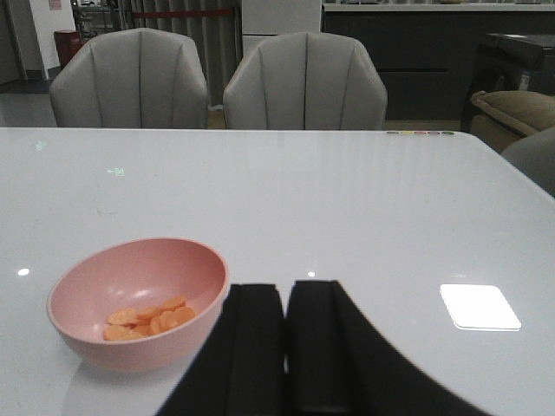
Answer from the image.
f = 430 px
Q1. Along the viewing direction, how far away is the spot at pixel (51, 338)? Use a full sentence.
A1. The distance from the camera to the spot at pixel (51, 338) is 362 millimeters.

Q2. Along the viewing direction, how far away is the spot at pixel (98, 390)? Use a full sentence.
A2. The distance from the camera to the spot at pixel (98, 390) is 314 millimeters.

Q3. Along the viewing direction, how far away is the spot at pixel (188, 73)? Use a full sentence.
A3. The distance from the camera to the spot at pixel (188, 73) is 1288 millimeters.

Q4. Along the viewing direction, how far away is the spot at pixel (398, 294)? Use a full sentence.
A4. The distance from the camera to the spot at pixel (398, 294) is 414 millimeters.

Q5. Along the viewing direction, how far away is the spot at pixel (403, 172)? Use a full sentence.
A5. The distance from the camera to the spot at pixel (403, 172) is 693 millimeters.

